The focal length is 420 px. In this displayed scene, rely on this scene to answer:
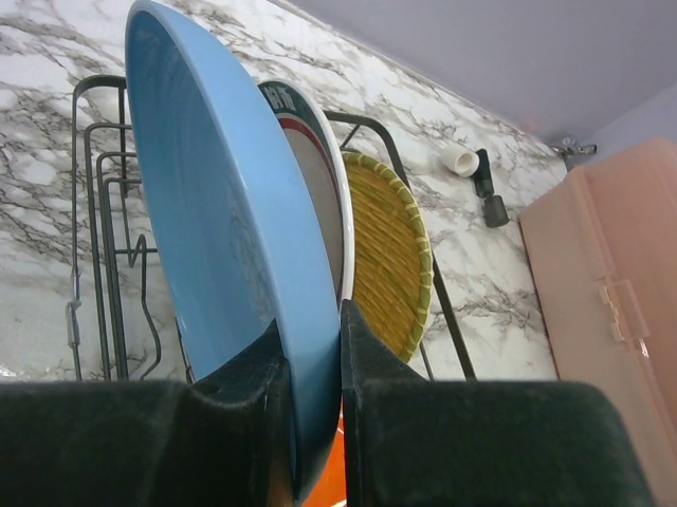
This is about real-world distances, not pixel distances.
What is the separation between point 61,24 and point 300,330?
0.443 m

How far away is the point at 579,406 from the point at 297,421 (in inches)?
2.97

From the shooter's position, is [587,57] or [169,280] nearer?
[169,280]

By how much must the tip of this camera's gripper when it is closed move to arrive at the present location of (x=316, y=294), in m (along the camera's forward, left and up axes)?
(-0.046, 0.000, 0.010)

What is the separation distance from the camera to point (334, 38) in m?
0.594

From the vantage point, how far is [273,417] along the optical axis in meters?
0.071

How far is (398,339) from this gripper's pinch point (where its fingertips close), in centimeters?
13.1

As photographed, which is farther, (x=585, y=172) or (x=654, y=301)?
(x=585, y=172)

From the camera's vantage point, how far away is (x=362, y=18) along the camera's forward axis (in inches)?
23.80

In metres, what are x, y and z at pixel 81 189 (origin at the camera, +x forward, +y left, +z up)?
(0.334, 0.211, 0.054)

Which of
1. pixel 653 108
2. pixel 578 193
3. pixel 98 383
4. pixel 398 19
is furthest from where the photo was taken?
pixel 653 108

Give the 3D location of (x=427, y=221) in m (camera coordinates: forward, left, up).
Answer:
(0.542, -0.113, 0.045)

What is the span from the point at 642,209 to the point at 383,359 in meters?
0.540

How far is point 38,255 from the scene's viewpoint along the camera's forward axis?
0.300 metres

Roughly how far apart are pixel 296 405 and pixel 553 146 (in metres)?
0.890

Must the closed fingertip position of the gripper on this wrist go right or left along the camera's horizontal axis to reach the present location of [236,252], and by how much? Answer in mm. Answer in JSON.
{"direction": "left", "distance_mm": 47}

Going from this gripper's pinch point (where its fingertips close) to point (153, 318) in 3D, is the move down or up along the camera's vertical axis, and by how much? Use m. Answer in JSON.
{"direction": "down", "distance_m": 0.030}

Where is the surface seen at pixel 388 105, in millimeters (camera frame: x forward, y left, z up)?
(598, -68, 218)

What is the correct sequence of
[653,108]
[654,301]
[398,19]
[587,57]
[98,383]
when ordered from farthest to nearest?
[653,108]
[587,57]
[398,19]
[654,301]
[98,383]

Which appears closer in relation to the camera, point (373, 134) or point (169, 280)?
point (169, 280)

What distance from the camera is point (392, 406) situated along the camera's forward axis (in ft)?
0.108

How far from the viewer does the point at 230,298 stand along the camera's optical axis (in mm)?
224

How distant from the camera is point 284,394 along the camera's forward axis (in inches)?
3.27

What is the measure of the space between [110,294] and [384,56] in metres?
0.536

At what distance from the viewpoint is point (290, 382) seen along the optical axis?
0.302ft

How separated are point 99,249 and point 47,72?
172 millimetres

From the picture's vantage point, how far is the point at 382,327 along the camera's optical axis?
11.23 inches
